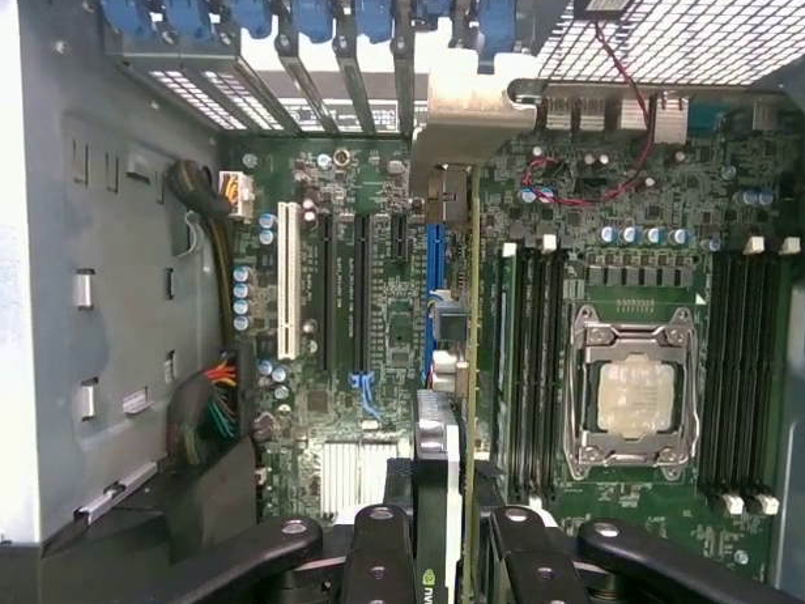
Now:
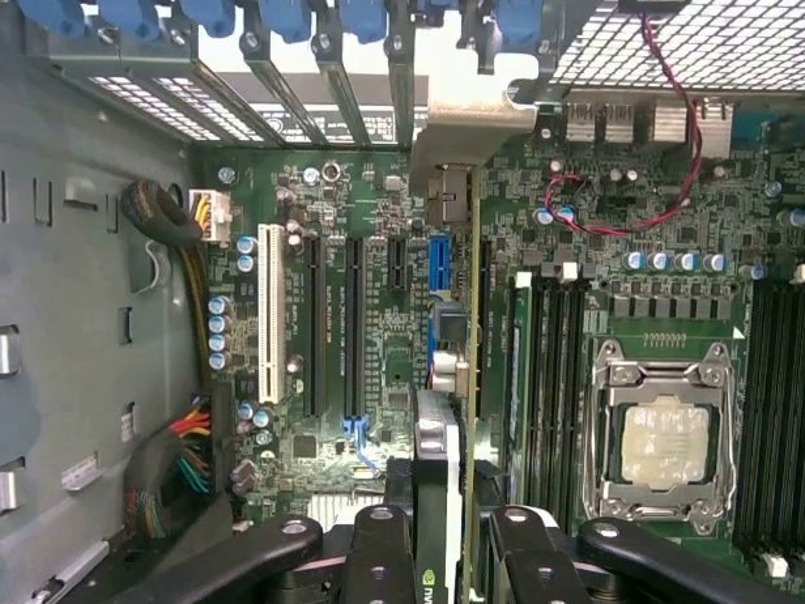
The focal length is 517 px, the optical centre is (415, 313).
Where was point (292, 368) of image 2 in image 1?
[306, 329]
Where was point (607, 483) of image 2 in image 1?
[584, 432]
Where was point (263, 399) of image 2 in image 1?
[281, 356]
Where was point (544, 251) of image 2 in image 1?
[528, 227]
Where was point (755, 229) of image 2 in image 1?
[714, 207]
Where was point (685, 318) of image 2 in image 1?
[652, 285]
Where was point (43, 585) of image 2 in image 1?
[111, 485]
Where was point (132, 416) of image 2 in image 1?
[172, 362]
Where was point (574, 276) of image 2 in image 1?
[553, 247]
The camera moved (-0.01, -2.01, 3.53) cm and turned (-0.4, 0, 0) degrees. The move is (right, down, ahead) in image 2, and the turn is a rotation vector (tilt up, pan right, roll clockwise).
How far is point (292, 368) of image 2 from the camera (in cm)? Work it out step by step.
Same point in image 1: (306, 329)
Lens distortion: small
With the camera's turn undone = (306, 329) rotated by (0.4, 0, 0) degrees = (306, 325)
Parallax in y = 325 - 368 = -43 px
Pixels from centre = 325 - 313 = 12 px
Depth = (focal length × move down - pixels from centre × move ahead) / parallax = (517 × (-2.01) - 12 × 3.53) / (-43) = (-1039.17 - 42.36) / (-43) = -1081.53 / (-43) = 25.2 cm
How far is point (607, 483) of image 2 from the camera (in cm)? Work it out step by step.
Same point in image 1: (584, 432)
Lens distortion: small
With the camera's turn undone = (584, 432) rotated by (0.4, 0, 0) degrees = (584, 428)
Parallax in y = 428 - 483 = -55 px
Pixels from centre = 428 - 313 = 115 px
Depth = (focal length × move down - pixels from centre × move ahead) / parallax = (517 × (-2.01) - 115 × 3.53) / (-55) = (-1039.17 - 405.95) / (-55) = -1445.12 / (-55) = 26.3 cm
